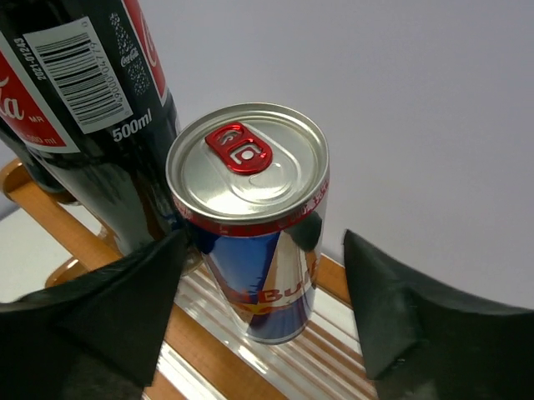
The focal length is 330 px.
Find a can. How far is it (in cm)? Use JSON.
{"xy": [249, 170], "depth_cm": 9.9}
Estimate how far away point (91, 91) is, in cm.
10.8
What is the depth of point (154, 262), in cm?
11.3
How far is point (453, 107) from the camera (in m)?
0.268
